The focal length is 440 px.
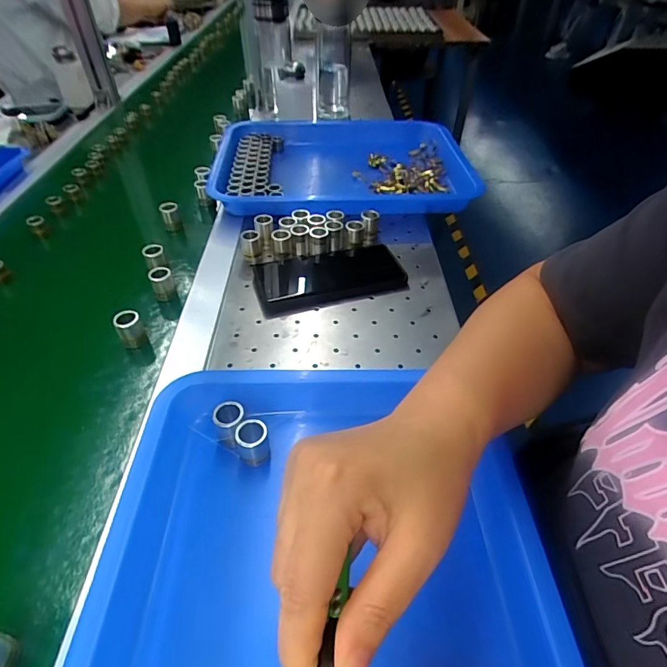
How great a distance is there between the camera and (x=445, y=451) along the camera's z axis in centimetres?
19.0

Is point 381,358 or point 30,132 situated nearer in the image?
point 381,358

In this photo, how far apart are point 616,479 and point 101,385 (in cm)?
39.0

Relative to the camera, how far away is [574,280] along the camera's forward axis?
29.9 cm

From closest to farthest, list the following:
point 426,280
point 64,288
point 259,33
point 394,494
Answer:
point 394,494
point 426,280
point 64,288
point 259,33

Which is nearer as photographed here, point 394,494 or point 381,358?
point 394,494

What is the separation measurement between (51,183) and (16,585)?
0.54 m

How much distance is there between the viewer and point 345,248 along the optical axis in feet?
1.74

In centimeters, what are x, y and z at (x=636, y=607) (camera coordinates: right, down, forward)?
(13.9, 12.6, 20.2)

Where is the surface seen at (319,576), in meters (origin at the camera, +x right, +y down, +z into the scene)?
(-0.005, 0.088, 0.158)

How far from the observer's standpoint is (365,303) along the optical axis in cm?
46.7

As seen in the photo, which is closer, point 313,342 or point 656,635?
point 656,635

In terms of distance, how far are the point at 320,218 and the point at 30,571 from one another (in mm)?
426

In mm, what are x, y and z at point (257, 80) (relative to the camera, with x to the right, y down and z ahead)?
(-159, -531, 919)

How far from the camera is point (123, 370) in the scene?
406mm

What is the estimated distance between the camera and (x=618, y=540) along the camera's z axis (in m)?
0.21

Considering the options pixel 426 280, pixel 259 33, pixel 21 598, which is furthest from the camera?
pixel 259 33

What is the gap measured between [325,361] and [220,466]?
0.13m

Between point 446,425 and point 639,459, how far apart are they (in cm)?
9.6

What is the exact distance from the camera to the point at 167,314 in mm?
483

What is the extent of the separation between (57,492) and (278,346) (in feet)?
0.68

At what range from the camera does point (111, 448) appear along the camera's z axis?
347mm

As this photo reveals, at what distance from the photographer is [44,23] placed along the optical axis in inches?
54.65
